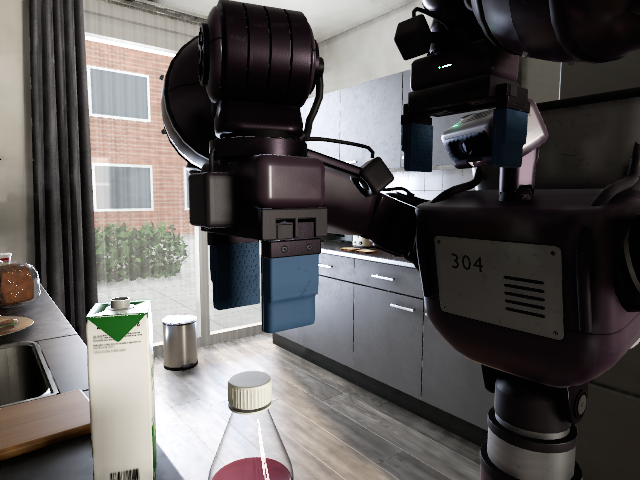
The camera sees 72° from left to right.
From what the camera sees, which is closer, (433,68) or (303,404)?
(433,68)

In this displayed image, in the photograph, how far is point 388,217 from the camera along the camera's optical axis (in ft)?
2.63

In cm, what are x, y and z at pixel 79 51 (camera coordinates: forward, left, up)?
(281.4, 154.8, 121.3)

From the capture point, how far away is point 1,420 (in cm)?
66.2

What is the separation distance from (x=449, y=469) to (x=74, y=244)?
2.60 meters

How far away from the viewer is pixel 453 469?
205.7 cm

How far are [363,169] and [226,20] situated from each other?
145 mm

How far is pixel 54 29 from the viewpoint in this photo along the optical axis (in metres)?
2.74

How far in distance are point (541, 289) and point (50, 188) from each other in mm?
2976

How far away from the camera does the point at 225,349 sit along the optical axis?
3649 millimetres

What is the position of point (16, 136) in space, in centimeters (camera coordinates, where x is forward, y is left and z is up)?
(276.9, 192.2, 65.6)

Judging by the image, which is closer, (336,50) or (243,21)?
(243,21)

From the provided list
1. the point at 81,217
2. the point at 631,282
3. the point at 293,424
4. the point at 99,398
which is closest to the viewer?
the point at 99,398

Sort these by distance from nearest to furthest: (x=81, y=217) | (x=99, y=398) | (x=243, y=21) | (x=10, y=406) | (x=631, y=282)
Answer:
(x=243, y=21)
(x=99, y=398)
(x=631, y=282)
(x=10, y=406)
(x=81, y=217)

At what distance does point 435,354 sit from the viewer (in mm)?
2340

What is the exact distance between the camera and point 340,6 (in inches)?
123.28

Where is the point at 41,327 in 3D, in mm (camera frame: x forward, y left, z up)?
(1189, 758, -238)

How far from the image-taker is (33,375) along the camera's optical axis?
1034mm

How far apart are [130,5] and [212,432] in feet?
9.47

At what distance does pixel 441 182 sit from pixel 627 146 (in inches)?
92.54

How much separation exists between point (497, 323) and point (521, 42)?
444 mm

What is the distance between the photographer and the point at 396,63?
10.463 feet

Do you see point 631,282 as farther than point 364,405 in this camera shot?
No
